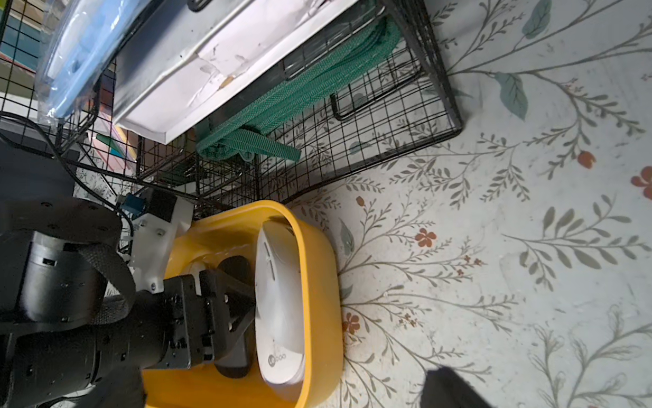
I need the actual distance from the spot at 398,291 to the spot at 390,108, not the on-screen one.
5.8 inches
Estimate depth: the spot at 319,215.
13.8 inches
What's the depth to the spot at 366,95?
13.3 inches
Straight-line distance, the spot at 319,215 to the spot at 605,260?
8.2 inches
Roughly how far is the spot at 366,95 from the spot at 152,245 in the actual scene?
9.2 inches
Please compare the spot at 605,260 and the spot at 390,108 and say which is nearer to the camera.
the spot at 605,260
